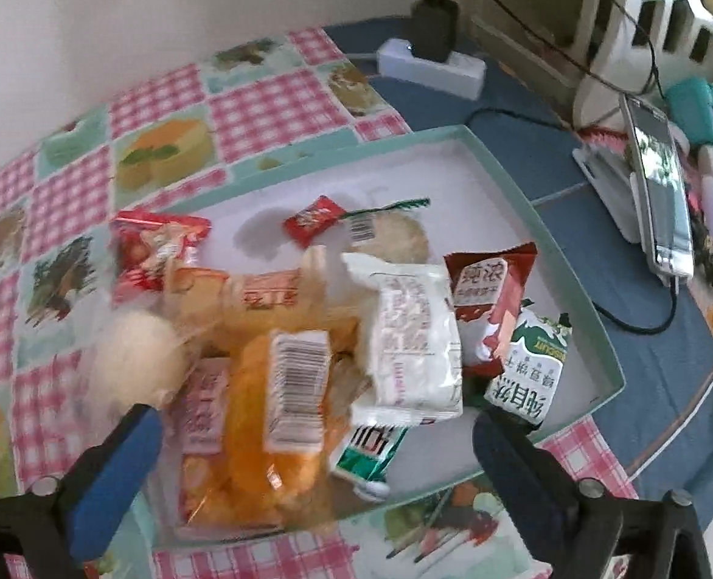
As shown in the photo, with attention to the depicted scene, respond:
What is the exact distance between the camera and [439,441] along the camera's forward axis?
0.648ft

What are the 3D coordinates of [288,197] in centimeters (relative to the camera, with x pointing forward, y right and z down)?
(28.3, -5.2, -7.2)

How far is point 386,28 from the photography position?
1.432ft

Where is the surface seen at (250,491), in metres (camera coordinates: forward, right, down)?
(0.130, -0.040, 0.081)

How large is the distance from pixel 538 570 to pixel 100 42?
666 millimetres

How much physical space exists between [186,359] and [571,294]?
0.239 meters

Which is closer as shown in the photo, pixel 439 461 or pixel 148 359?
pixel 148 359

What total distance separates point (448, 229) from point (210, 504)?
23.3 centimetres

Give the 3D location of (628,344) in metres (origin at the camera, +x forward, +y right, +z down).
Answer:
(0.221, 0.203, 0.039)

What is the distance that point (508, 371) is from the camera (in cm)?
19.0

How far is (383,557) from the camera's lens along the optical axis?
165 mm

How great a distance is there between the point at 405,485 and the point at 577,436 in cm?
11.5

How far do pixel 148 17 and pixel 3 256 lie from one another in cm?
34.6

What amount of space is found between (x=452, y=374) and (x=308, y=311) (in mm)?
76

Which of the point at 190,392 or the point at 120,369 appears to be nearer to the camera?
the point at 120,369

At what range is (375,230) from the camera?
23.6 centimetres

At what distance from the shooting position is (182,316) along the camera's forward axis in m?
0.187

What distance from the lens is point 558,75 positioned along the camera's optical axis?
37.3 centimetres

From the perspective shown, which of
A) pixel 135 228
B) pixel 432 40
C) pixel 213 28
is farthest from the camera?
pixel 213 28

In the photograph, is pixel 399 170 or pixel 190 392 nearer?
pixel 190 392

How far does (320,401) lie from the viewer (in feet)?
0.471

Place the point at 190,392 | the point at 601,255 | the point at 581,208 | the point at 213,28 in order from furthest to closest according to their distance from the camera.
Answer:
the point at 213,28 → the point at 581,208 → the point at 601,255 → the point at 190,392

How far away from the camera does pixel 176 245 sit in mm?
217
